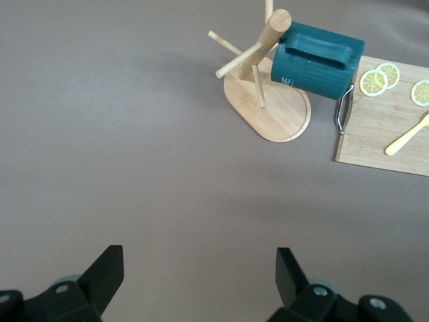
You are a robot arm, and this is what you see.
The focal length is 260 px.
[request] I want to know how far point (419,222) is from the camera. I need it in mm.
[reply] 638 mm
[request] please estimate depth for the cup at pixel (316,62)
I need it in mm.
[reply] 313 mm
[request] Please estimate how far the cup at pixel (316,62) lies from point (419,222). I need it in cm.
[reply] 57.0 cm
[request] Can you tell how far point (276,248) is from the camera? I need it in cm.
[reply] 63.1 cm
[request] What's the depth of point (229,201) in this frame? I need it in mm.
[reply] 611 mm
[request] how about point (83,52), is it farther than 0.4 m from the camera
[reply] yep
